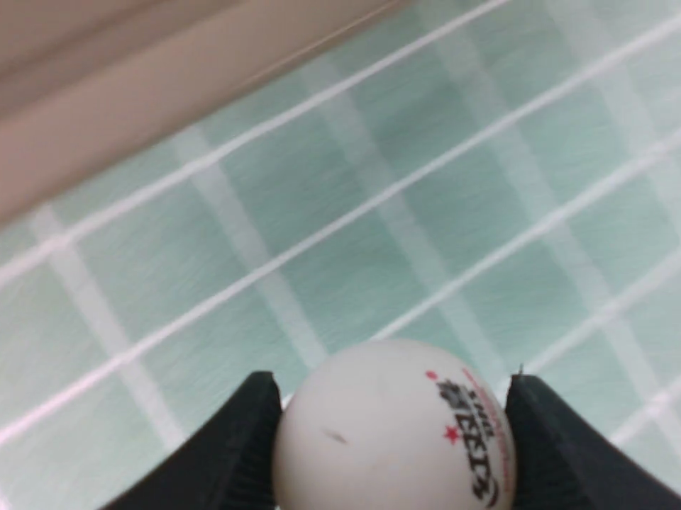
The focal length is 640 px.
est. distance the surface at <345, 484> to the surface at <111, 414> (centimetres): 12.0
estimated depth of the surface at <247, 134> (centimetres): 20.6
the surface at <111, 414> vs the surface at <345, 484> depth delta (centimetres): 9.8
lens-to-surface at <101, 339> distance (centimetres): 19.1
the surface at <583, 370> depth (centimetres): 21.6
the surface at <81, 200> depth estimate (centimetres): 19.5
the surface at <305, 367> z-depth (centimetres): 20.0
